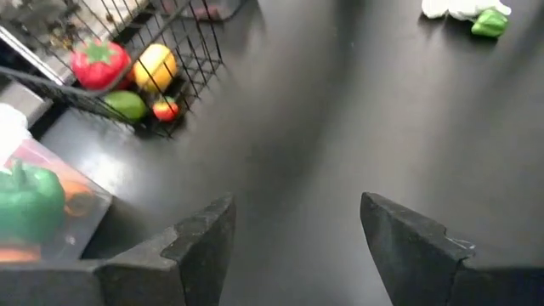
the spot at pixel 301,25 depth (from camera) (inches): 18.0
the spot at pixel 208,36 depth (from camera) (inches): 19.3
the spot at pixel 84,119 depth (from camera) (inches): 17.5
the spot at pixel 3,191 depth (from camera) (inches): 9.4
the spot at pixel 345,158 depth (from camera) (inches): 12.5
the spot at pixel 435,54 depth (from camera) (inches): 14.6
